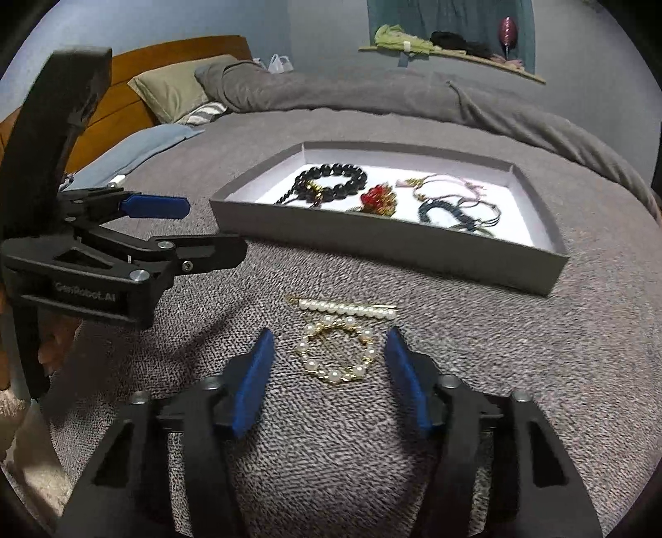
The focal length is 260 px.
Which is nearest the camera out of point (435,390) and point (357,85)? When point (435,390) and point (357,85) are compared by distance to the camera, the closer is point (435,390).
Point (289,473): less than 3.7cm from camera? Nope.
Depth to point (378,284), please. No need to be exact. The photo places point (378,284) at a depth of 16cm.
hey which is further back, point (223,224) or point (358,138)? When point (223,224) and point (358,138) are compared by camera distance, the farther is point (358,138).
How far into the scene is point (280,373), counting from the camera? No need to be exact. By my estimate, point (280,373) is 12cm from the camera.
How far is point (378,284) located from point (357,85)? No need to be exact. Going straight from point (378,284) to point (357,85) covers 76cm.
